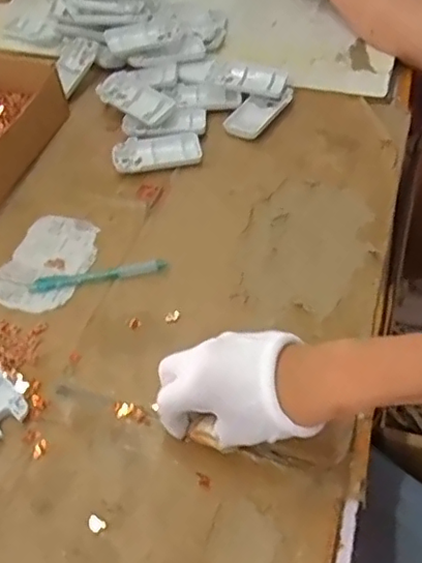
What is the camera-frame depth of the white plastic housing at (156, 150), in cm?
66.8
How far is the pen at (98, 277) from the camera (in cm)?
56.3
